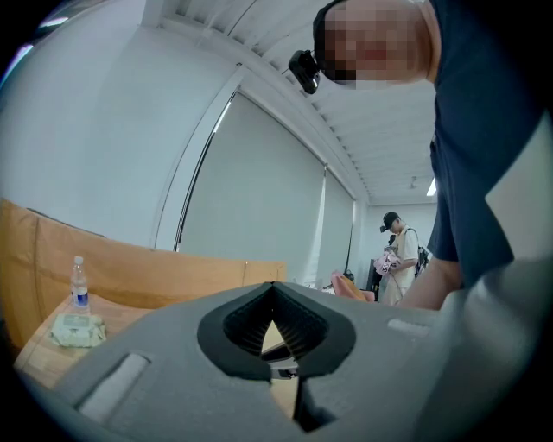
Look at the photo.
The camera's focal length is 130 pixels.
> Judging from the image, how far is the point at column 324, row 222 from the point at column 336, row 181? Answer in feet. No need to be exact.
about 3 feet
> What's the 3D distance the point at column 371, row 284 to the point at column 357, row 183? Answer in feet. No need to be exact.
about 8 feet
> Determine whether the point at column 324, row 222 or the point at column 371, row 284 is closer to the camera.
the point at column 324, row 222
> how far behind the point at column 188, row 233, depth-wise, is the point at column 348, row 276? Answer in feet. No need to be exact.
about 7 feet
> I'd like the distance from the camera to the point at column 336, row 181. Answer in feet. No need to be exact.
about 8 feet
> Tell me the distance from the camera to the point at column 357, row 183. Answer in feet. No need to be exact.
about 9 feet
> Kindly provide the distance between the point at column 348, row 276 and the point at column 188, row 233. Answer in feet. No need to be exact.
about 11 feet
